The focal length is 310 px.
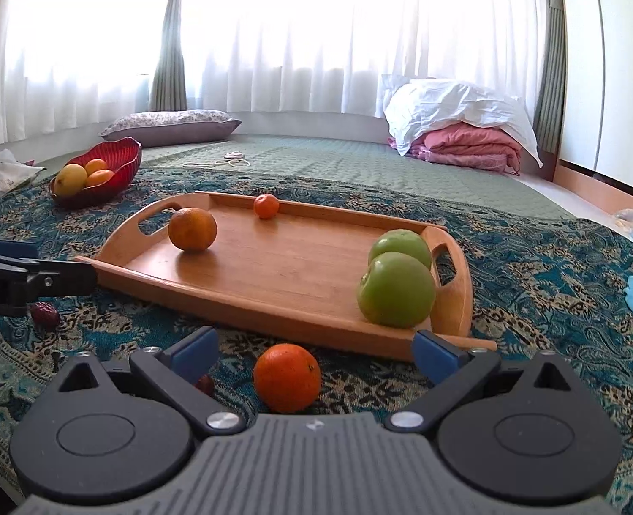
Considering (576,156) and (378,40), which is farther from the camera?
(378,40)

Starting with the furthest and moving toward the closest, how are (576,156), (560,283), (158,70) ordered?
(158,70) > (576,156) > (560,283)

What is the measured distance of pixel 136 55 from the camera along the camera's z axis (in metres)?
1.278

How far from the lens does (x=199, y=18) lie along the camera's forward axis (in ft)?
4.586

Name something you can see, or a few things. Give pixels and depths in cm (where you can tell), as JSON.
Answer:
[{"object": "wooden tray", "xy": [278, 264], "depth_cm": 31.5}, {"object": "red bowl", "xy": [126, 164]}]

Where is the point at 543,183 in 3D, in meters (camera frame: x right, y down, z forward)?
(1.062, -0.343, 1.167)

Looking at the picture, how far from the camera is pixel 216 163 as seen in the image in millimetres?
842

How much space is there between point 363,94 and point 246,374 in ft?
5.399

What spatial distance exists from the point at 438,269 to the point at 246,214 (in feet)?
0.869

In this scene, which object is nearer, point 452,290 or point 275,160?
point 452,290

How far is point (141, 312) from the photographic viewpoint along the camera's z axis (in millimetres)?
233

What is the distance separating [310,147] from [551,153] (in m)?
1.291

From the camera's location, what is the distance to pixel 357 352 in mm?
211

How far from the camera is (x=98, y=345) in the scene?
0.609 feet

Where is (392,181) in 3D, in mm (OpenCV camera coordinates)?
(197, -196, 780)

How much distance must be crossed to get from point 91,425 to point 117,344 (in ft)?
0.582

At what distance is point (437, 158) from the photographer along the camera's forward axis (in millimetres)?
1203

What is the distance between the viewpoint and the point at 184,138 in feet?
4.218
